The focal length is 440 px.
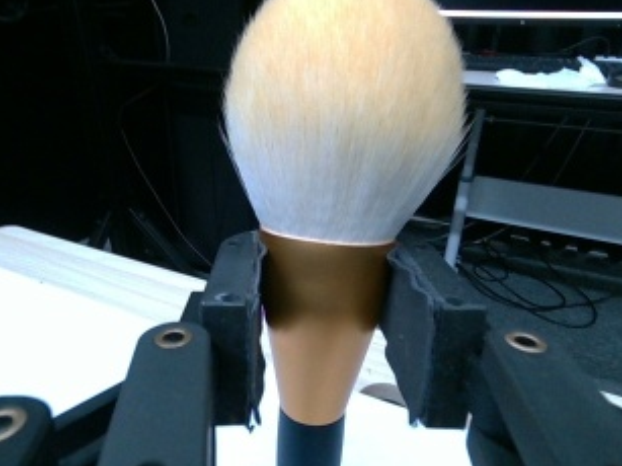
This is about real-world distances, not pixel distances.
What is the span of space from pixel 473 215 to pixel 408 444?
1325mm

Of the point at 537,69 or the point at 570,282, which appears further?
the point at 570,282

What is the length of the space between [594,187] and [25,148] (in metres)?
1.652

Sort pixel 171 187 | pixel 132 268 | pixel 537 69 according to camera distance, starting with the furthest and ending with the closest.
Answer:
pixel 171 187, pixel 537 69, pixel 132 268

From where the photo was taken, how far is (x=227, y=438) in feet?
0.913

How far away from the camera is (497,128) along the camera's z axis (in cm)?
138.4

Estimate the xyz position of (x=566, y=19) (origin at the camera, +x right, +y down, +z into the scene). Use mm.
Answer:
(638, -538, 1150)

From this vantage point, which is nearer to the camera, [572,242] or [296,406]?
[296,406]

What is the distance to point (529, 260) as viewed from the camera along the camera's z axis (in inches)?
68.72

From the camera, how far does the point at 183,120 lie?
4.052 feet

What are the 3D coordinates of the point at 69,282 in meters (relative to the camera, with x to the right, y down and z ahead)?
(-0.256, 0.053, 0.448)

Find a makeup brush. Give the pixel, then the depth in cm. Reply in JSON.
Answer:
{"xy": [343, 122], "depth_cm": 6.8}

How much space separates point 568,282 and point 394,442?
62.88 inches

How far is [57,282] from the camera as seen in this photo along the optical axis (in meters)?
0.448

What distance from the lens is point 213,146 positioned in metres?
1.261

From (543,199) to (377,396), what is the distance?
1.320 metres

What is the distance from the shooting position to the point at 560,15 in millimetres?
1140

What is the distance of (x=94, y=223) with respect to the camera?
1344mm
